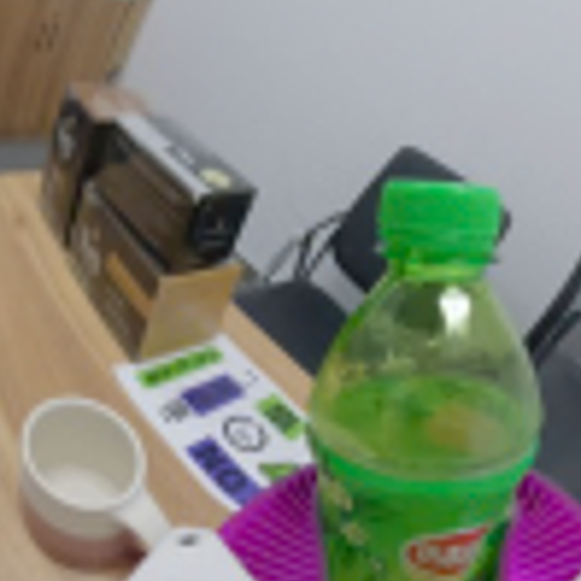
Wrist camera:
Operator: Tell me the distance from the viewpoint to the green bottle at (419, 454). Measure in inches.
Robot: 3.5 in.
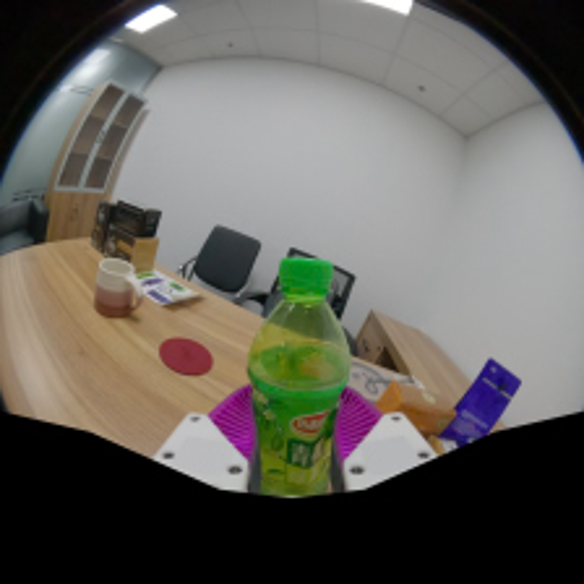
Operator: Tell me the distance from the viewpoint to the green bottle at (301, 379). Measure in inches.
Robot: 3.5 in.
